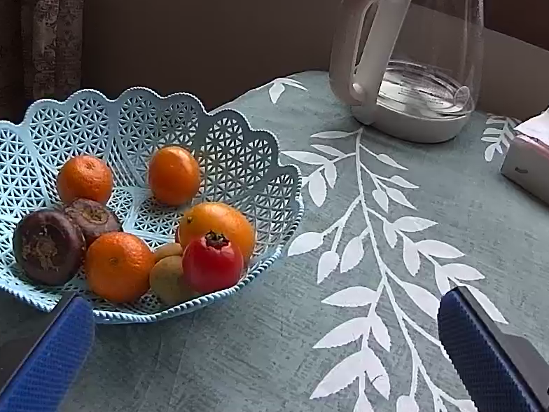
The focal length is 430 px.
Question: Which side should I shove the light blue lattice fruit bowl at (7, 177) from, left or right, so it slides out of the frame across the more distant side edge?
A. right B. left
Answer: B

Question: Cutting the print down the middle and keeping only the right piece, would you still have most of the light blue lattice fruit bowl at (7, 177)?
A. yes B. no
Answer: B

